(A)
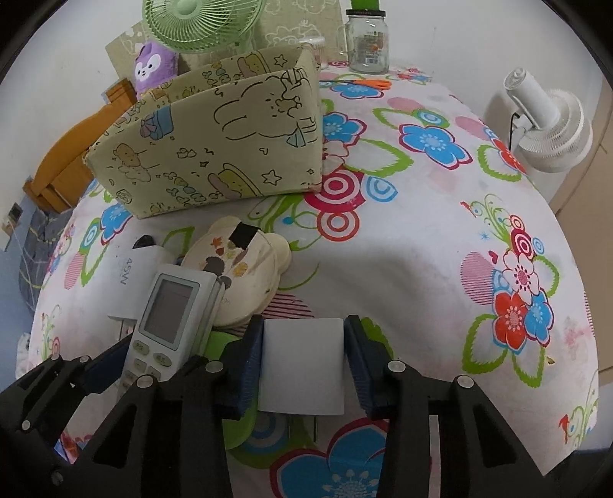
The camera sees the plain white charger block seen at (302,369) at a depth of 4.0 inches.
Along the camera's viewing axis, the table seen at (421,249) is 5.6 inches out.
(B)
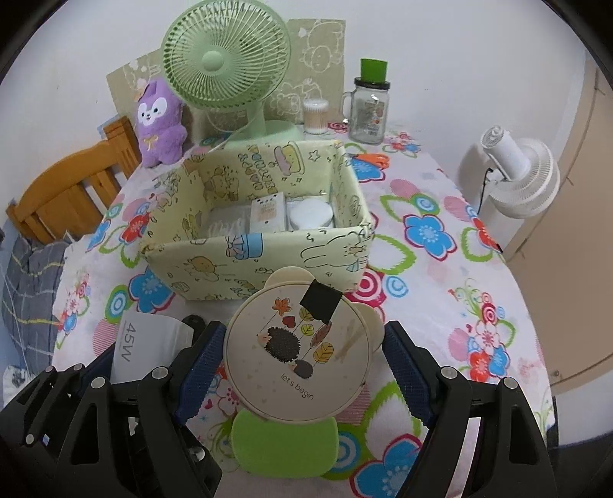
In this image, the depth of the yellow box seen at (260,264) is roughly 7.3 inches.
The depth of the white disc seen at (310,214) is 11.0 inches.
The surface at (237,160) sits 10.3 inches from the camera.
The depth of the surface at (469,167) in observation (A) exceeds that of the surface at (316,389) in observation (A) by 3.0 inches.
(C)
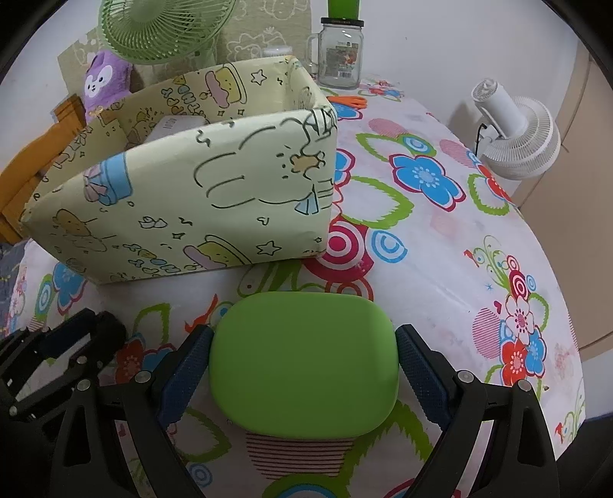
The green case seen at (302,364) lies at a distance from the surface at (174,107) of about 9.2 inches.
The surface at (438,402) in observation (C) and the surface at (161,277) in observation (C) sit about 7.0 inches from each other.
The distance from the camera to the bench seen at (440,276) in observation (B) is 9.9 inches.
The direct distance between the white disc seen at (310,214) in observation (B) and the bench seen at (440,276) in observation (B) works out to 6.9 inches.
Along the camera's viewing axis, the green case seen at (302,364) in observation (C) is 3.9 inches out.
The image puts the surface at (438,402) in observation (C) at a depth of 2.5 inches.
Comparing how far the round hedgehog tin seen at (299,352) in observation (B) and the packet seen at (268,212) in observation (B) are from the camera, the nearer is the round hedgehog tin.
